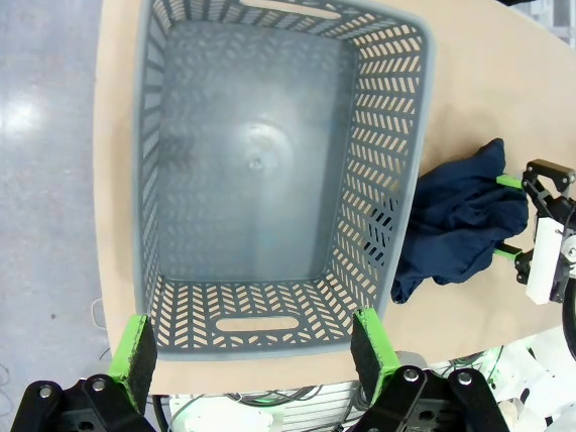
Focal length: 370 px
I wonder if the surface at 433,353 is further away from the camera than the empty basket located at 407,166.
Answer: Yes
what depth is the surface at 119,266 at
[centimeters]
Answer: 38.1 cm
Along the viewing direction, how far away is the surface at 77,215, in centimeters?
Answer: 116.0 cm
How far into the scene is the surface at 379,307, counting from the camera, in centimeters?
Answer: 33.1 cm
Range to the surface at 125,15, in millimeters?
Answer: 294 mm
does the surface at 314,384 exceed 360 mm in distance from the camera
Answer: Yes
